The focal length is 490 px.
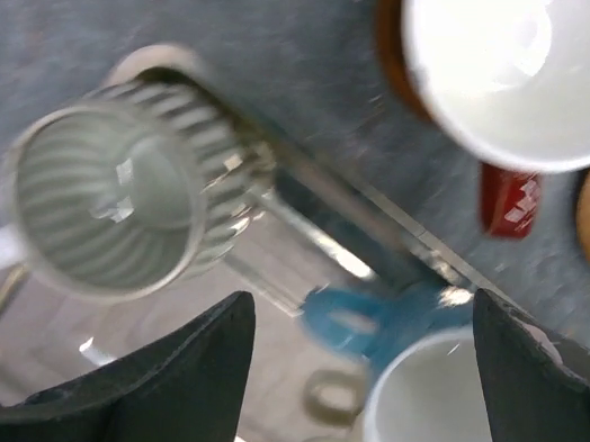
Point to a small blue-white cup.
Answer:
(435, 418)

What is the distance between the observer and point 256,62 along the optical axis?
0.897 feet

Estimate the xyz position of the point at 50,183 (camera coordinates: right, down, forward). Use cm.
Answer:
(-11.5, -1.7, 25.2)

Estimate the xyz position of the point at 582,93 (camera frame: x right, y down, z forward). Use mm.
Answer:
(126, -56, 199)

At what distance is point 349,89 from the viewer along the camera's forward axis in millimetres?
269

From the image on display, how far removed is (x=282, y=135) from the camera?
280mm

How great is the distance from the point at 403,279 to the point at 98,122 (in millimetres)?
186

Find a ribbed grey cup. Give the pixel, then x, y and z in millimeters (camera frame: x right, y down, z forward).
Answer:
[108, 199], at (-105, -12, 299)

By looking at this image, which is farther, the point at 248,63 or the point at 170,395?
the point at 248,63

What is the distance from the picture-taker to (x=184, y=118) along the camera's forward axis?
0.220 m

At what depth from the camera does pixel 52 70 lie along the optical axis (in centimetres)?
29.0

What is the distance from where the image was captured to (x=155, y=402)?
0.082m

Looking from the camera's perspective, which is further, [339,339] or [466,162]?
[466,162]

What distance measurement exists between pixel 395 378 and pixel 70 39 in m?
0.245

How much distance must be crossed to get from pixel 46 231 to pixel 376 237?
168 mm

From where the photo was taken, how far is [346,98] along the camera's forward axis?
10.65 inches

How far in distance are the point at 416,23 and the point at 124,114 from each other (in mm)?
120

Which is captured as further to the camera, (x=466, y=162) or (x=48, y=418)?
(x=466, y=162)

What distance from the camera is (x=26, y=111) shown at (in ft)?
0.976
